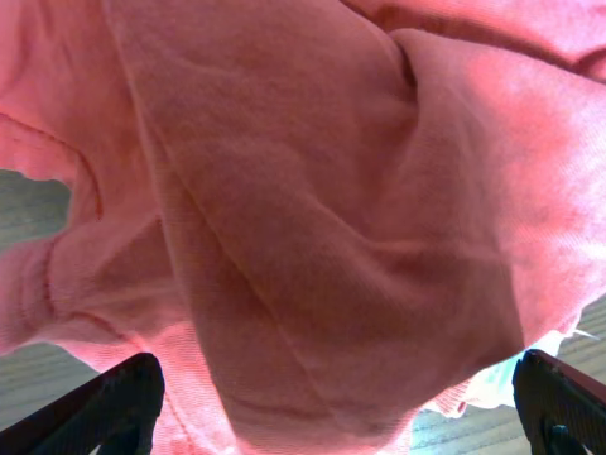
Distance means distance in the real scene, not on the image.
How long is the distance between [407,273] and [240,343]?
0.124 feet

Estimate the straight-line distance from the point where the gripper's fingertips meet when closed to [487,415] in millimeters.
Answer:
131

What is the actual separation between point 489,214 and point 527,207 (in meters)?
0.014

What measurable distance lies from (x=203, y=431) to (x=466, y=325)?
0.299 ft

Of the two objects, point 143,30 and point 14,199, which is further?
point 14,199

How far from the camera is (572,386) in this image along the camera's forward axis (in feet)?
0.229

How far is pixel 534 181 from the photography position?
98 millimetres

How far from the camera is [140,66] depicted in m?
0.085

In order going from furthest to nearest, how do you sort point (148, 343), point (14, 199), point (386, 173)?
1. point (14, 199)
2. point (148, 343)
3. point (386, 173)

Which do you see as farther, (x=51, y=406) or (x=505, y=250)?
(x=505, y=250)

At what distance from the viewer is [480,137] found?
3.69 inches

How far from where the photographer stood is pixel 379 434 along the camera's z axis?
88mm

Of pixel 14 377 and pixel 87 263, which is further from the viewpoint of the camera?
pixel 14 377

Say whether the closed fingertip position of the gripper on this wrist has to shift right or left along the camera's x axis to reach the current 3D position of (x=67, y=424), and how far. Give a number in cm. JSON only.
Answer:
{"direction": "left", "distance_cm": 4.4}

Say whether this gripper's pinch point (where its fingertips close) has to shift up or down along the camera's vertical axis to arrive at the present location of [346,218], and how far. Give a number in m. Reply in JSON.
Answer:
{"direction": "up", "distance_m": 0.036}

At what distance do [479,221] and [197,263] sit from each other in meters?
0.062

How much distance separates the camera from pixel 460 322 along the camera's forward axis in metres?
0.086

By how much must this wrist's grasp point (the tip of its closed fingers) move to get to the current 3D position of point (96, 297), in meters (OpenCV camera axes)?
(-0.056, -0.017, 0.006)

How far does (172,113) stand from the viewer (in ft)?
0.279

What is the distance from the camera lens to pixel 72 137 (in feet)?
0.415

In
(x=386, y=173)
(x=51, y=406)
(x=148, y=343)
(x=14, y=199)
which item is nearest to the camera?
(x=51, y=406)

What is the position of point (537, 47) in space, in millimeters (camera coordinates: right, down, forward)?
(75, -58, 125)

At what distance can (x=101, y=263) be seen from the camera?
0.327 feet

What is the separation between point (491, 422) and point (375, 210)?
15.4 cm

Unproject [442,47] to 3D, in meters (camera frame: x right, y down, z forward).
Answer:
(0.034, -0.044, 0.096)

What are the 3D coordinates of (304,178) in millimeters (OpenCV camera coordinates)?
(1, -10, 87)

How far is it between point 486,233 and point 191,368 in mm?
87
